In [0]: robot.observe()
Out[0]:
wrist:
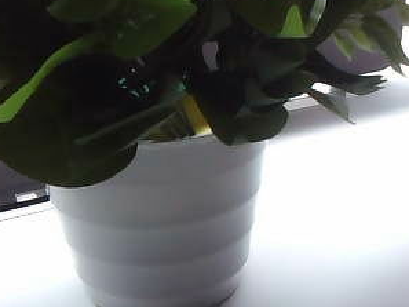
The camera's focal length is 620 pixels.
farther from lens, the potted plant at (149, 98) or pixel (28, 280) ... pixel (28, 280)
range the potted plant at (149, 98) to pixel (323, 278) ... 23 cm
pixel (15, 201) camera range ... 66 cm
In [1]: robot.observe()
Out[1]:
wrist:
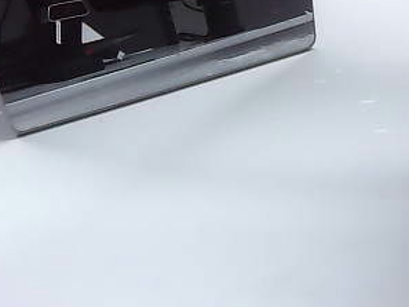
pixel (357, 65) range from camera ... 40 cm
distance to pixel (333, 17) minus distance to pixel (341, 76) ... 7 cm
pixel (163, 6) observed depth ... 38 cm
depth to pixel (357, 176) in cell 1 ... 31 cm
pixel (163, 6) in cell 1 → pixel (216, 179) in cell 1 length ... 12 cm
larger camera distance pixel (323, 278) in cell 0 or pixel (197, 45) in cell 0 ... pixel (323, 278) in cell 0
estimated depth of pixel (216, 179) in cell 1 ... 32 cm
